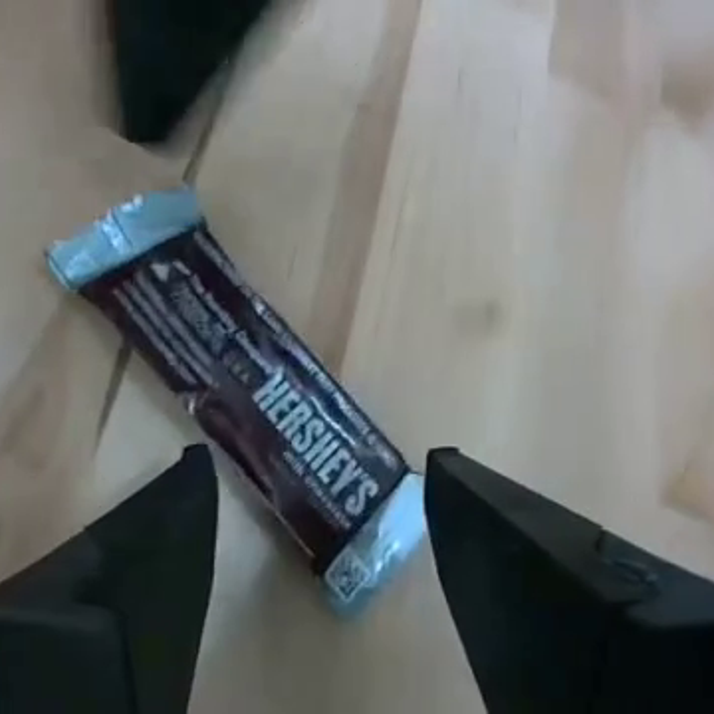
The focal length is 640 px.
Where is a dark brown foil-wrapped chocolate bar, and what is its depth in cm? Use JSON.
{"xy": [147, 266], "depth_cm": 12.7}
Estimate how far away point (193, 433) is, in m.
0.126
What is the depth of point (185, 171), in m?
0.144
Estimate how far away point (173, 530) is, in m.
0.076
